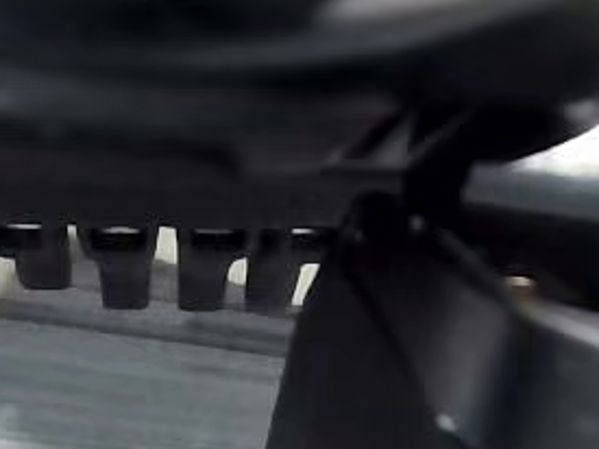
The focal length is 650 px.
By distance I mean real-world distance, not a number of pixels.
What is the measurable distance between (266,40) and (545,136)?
0.022m

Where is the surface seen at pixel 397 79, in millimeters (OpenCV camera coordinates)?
(7, -10, 52)

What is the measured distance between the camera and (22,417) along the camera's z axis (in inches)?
20.68

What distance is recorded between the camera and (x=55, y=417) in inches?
21.13

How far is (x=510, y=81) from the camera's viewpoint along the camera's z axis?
5.7 centimetres

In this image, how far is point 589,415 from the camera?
4.1 centimetres

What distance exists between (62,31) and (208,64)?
10 millimetres

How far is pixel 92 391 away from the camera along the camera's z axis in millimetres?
557

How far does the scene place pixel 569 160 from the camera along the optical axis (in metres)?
0.052

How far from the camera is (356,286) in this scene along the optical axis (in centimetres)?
5.4

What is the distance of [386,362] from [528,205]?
0.048 feet

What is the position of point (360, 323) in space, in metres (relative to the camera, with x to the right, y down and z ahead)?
(0.005, 0.008, 0.052)

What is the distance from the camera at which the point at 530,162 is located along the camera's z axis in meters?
0.051

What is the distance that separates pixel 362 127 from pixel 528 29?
0.049 feet

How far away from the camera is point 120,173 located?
0.055 meters

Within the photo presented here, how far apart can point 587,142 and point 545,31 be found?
10 millimetres

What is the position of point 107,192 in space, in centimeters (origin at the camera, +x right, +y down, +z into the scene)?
(-1.8, -0.3, 6.1)
